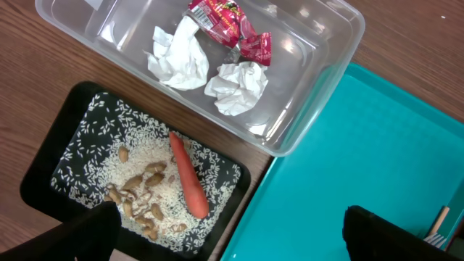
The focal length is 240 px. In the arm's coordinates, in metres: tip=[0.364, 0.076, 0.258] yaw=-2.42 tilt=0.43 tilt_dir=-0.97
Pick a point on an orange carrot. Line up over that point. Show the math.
Orange carrot: at (196, 196)
Spot straight below the gripper: (222, 148)
Error right in the image ≈ -0.036 m
Error up in the image ≈ -0.065 m
Image right, in the arm's axes = (cos(yaw), sin(yaw)) = (cos(-2.42), sin(-2.42)) = (-0.751, -0.661)
Image up, in the arm's axes = (-sin(yaw), cos(yaw)) = (0.661, -0.751)
Move = error right · image right + error up · image up = -0.036 · (-0.751, -0.661) + (-0.065) · (0.661, -0.751) = (-0.016, 0.073) m
Target = tip + move = (0.364, 0.076) + (-0.016, 0.073) = (0.348, 0.149) m
Distance to move = √((-0.016)² + 0.073²) = 0.075 m
Lined up to begin with (within 0.02 m)? 0.075 ≥ 0.02, so no
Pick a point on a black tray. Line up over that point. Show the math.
Black tray: at (47, 200)
Spot straight below the gripper: (222, 148)
Error right in the image ≈ -0.256 m
Error up in the image ≈ -0.079 m
Image right, in the arm's axes = (cos(yaw), sin(yaw)) = (cos(-2.42), sin(-2.42)) = (-0.751, -0.661)
Image up, in the arm's axes = (-sin(yaw), cos(yaw)) = (0.661, -0.751)
Move = error right · image right + error up · image up = -0.256 · (-0.751, -0.661) + (-0.079) · (0.661, -0.751) = (0.140, 0.229) m
Target = tip + move = (0.364, 0.076) + (0.140, 0.229) = (0.504, 0.305) m
Distance to move = √(0.140² + 0.229²) = 0.268 m
Lined up to begin with (within 0.02 m)? 0.268 ≥ 0.02, so no
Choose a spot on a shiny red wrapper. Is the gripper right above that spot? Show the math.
Shiny red wrapper: at (218, 14)
Spot straight below the gripper: (222, 148)
Error right in the image ≈ -0.007 m
Error up in the image ≈ 0.184 m
Image right, in the arm's axes = (cos(yaw), sin(yaw)) = (cos(-2.42), sin(-2.42)) = (-0.751, -0.661)
Image up, in the arm's axes = (-sin(yaw), cos(yaw)) = (0.661, -0.751)
Move = error right · image right + error up · image up = -0.007 · (-0.751, -0.661) + 0.184 · (0.661, -0.751) = (0.127, -0.134) m
Target = tip + move = (0.364, 0.076) + (0.127, -0.134) = (0.491, -0.058) m
Distance to move = √(0.127² + (-0.134)²) = 0.185 m
Lined up (within 0.02 m)? 0.185 ≥ 0.02, so no
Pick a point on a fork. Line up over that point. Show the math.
Fork: at (436, 238)
Spot straight below the gripper: (222, 148)
Error right in the image ≈ 0.339 m
Error up in the image ≈ -0.138 m
Image right, in the arm's axes = (cos(yaw), sin(yaw)) = (cos(-2.42), sin(-2.42)) = (-0.751, -0.661)
Image up, in the arm's axes = (-sin(yaw), cos(yaw)) = (0.661, -0.751)
Move = error right · image right + error up · image up = 0.339 · (-0.751, -0.661) + (-0.138) · (0.661, -0.751) = (-0.346, -0.120) m
Target = tip + move = (0.364, 0.076) + (-0.346, -0.120) = (0.018, -0.044) m
Distance to move = √((-0.346)² + (-0.120)²) = 0.366 m
Lined up to begin with (within 0.02 m)? 0.366 ≥ 0.02, so no
